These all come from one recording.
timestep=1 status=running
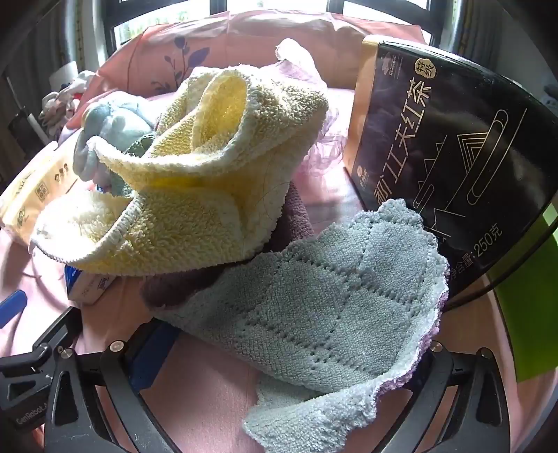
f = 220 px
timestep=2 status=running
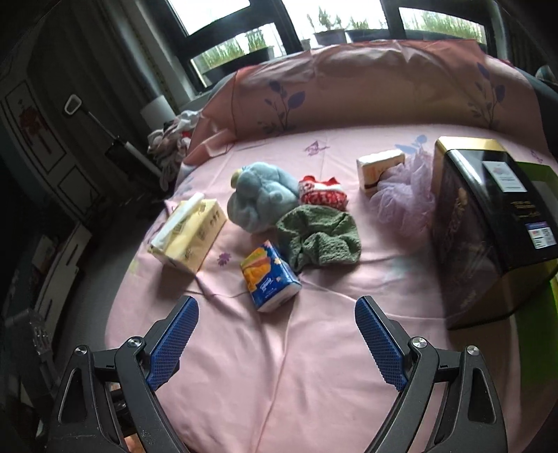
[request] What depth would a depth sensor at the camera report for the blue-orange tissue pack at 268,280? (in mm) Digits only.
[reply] 228
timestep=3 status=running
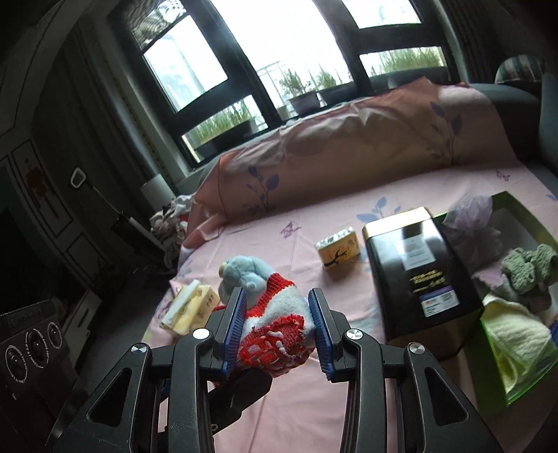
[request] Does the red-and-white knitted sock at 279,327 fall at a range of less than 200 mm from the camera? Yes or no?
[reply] Yes.
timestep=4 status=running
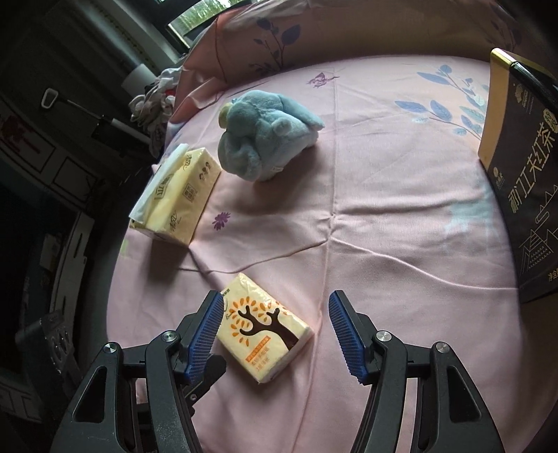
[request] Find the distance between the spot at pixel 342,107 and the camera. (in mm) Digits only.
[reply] 233
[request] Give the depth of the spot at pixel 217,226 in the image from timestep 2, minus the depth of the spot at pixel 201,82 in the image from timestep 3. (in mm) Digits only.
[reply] -663
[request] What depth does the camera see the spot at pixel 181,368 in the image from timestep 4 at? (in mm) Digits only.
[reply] 60
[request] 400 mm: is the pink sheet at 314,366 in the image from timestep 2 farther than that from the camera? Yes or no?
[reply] No.
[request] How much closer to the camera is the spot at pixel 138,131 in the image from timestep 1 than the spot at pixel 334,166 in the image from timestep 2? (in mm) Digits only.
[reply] 229
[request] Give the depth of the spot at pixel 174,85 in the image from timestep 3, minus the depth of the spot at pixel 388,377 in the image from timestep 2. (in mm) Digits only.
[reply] 954
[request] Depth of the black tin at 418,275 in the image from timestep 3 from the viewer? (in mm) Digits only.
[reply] 154
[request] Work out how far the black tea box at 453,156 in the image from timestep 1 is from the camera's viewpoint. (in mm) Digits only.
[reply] 65
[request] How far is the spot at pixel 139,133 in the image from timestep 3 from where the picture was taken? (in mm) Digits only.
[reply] 1079
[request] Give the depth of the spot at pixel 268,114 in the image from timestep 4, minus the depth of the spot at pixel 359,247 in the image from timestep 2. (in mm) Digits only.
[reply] -52
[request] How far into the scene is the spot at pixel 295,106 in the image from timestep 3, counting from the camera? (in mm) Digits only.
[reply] 1142
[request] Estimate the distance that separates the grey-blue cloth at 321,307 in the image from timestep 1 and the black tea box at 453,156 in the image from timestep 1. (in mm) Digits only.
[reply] 86
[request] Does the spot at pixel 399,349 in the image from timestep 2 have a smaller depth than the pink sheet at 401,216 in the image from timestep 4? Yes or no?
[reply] Yes.
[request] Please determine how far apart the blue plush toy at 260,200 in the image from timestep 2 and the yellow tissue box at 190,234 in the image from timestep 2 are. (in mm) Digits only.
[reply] 116
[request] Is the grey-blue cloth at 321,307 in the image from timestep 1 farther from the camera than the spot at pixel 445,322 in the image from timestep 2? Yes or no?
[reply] No.
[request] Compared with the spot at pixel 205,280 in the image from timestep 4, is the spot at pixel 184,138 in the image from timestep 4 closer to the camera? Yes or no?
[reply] No.
